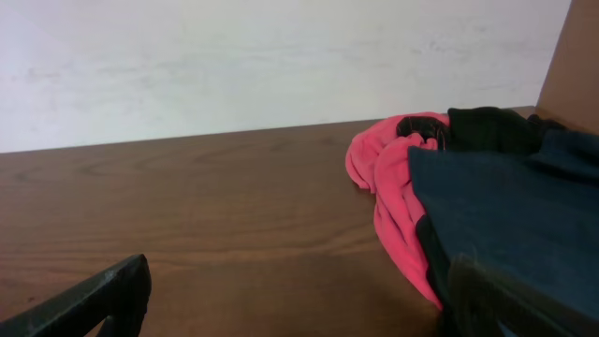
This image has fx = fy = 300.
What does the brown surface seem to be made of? It looks like wood, or something with a wood-grain finish.
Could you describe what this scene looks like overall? A brown, wood-grained surface stretches out in front of a plain pale wall. Pink and dark fabrics are gathered on the right side, and the dark tips of a gripper poke in at the bottom corners.
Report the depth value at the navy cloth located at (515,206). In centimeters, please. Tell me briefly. Around 31.4 centimetres.
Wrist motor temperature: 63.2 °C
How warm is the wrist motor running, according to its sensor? The wrist motor is reading 63.2 °C.
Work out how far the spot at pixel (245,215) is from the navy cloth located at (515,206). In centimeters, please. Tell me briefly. Close to 30.3 centimetres.
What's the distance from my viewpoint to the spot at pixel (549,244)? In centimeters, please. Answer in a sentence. I'd say 26.3 centimetres.
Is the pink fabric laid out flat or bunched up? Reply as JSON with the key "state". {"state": "bunched up"}
